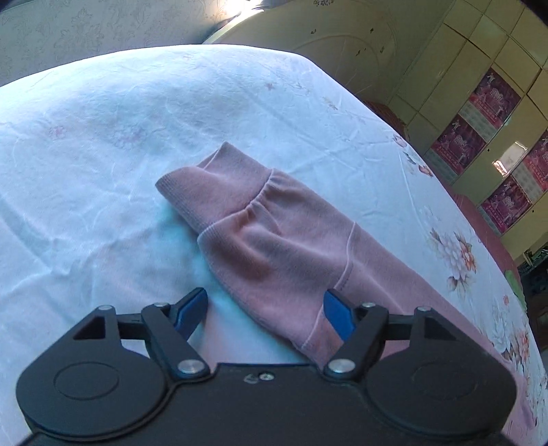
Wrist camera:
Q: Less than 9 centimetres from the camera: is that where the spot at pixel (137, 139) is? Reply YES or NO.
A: NO
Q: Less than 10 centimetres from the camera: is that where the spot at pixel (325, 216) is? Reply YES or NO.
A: NO
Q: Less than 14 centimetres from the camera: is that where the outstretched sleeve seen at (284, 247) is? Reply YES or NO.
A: NO
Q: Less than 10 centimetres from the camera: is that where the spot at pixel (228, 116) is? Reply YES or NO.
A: NO
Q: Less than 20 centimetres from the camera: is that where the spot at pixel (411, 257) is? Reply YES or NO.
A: NO
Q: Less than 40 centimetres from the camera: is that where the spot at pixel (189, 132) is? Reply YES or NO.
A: YES
